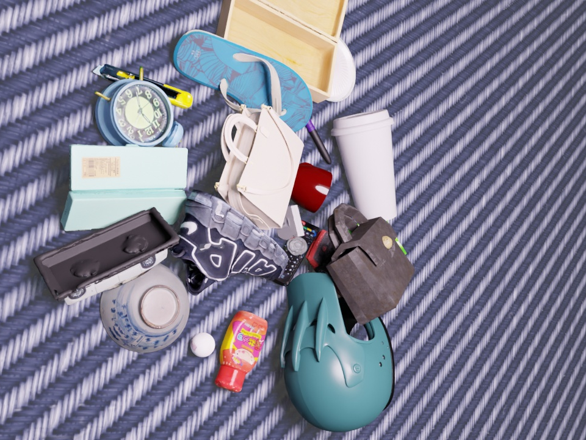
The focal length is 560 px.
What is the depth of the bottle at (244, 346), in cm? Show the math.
Edges: (253, 313), (226, 389)
True size parallel to the image plane ≈ 14.0 cm
Size in pixels = sqrt((253 - 226)^2 + (389 - 313)^2) = 81 px
Distance from the camera = focal length * true size / size in pixels = 560 * 14.0 / 81 = 96.8 cm
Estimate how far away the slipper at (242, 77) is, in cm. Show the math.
Edges: (176, 42), (312, 109)
True size parallel to the image plane ≈ 27.4 cm
Size in pixels = sqrt((312 - 176)^2 + (109 - 42)^2) = 152 px
Distance from the camera = focal length * true size / size in pixels = 560 * 27.4 / 152 = 100.9 cm
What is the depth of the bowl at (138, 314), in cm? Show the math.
Edges: (107, 333), (188, 293)
True size parallel to the image plane ≈ 14.2 cm
Size in pixels = sqrt((188 - 107)^2 + (333 - 293)^2) = 90 px
Distance from the camera = focal length * true size / size in pixels = 560 * 14.2 / 90 = 88.4 cm
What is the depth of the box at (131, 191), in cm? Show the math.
Edges: (67, 196), (186, 196)
True size parallel to the image plane ≈ 18.2 cm
Size in pixels = 186 - 67 = 119 px
Distance from the camera = focal length * true size / size in pixels = 560 * 18.2 / 119 = 85.6 cm
